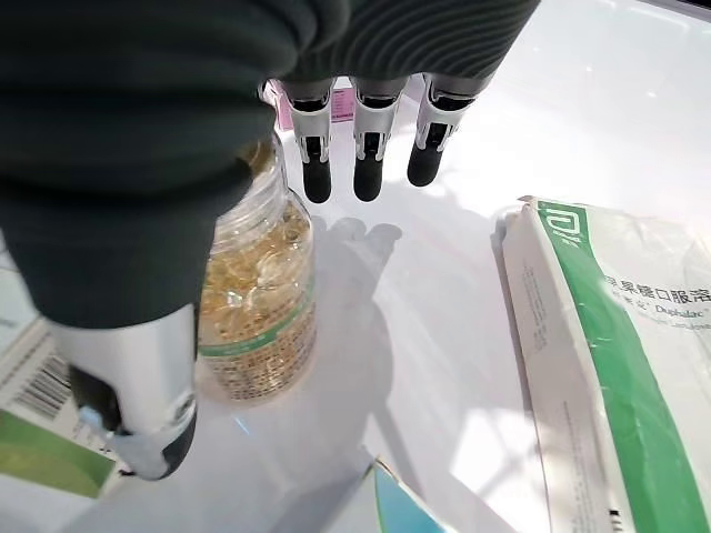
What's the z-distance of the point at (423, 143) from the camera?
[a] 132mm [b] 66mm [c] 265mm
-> [a]
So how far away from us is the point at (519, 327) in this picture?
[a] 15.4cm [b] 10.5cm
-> [a]
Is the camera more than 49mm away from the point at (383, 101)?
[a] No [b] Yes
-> [b]
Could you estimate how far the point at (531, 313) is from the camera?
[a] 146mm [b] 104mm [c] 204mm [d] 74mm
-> [a]
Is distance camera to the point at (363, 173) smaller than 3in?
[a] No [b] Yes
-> [a]
